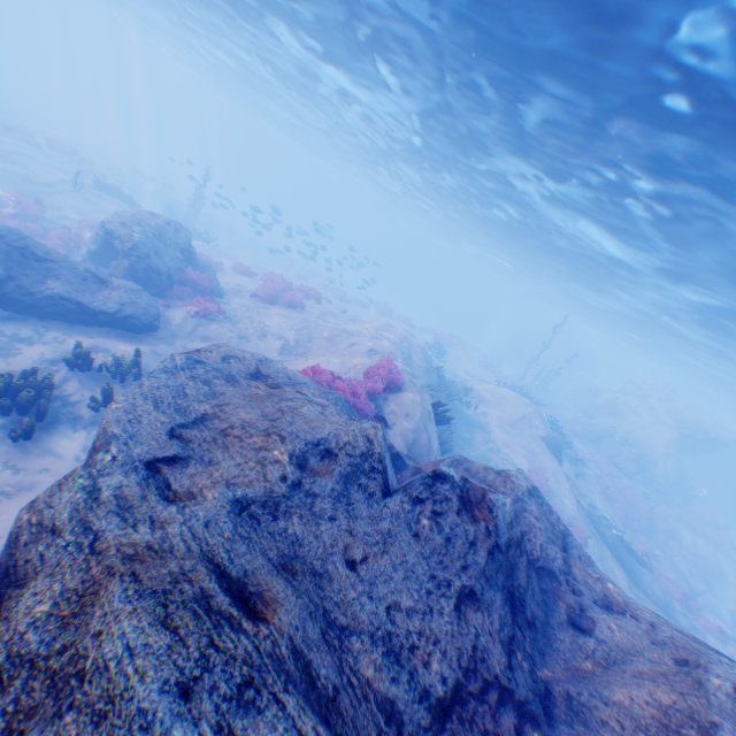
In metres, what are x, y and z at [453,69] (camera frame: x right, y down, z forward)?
(3.04, -10.59, 13.06)

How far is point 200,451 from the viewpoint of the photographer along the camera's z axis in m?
4.67

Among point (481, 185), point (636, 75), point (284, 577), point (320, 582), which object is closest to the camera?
point (284, 577)

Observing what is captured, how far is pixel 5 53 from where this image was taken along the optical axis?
219 feet

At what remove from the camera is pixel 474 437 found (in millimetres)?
18859

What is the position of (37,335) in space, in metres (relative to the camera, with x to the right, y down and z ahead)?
(-8.39, -0.83, 9.34)

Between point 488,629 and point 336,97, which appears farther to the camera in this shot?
point 336,97

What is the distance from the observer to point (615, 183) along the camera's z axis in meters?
13.8

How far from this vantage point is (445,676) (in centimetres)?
377

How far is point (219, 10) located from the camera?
71.3 ft

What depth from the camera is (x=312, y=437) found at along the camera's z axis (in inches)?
200

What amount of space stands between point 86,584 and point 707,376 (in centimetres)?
5014

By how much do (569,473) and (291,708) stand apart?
71.9ft

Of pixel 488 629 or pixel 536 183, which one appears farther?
pixel 536 183

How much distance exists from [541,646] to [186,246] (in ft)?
55.9

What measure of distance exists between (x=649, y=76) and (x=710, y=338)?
23649 mm

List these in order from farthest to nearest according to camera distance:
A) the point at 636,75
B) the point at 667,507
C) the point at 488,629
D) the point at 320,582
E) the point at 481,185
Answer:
the point at 667,507 > the point at 481,185 > the point at 636,75 > the point at 488,629 > the point at 320,582

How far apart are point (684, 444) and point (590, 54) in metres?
34.5

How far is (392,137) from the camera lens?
2475cm

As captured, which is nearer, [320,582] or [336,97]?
[320,582]

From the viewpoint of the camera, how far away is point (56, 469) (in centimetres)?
684

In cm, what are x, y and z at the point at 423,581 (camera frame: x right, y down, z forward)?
(66, 252, 434)

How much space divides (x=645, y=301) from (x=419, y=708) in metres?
30.2
